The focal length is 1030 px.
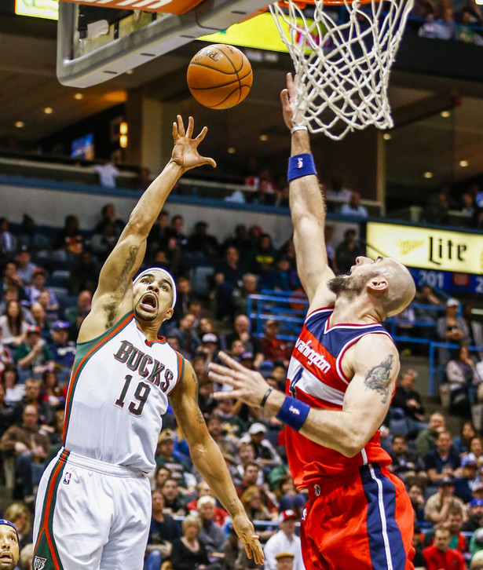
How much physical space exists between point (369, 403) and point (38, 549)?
1.83m

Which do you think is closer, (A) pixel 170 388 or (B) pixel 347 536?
(B) pixel 347 536

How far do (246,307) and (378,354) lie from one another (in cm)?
1125

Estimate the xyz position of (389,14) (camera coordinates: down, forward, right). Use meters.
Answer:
(-1.66, 6.29, 0.91)

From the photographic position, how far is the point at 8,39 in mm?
17969

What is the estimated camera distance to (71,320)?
13094mm

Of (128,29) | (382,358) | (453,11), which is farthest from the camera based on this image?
(453,11)

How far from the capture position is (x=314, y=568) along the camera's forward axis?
4477 mm

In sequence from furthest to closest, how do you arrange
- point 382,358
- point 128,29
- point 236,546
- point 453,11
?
point 453,11, point 236,546, point 128,29, point 382,358

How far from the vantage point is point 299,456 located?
461cm

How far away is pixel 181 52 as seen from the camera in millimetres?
17797

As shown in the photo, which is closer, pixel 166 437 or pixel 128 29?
pixel 128 29

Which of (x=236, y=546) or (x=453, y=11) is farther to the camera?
(x=453, y=11)

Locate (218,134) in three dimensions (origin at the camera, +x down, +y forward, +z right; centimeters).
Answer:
(-306, 2088, -46)

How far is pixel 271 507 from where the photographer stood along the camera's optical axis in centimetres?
1054

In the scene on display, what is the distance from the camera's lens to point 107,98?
2080 cm

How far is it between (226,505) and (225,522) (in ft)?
16.1

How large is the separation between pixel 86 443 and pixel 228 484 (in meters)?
0.88

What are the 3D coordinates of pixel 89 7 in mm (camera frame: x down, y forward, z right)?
(-1410, 5207, -770)

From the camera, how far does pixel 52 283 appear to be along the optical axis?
14.8 metres

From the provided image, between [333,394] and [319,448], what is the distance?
0.80 feet

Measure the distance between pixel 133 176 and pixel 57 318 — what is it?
216 inches

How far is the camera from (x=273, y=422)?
1225cm
